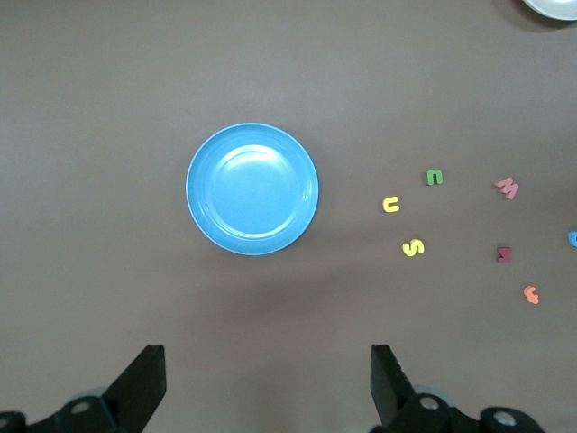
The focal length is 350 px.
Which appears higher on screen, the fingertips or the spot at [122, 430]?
The fingertips.
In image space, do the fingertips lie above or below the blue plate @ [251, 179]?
Below.
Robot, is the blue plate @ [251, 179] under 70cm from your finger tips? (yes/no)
Yes.
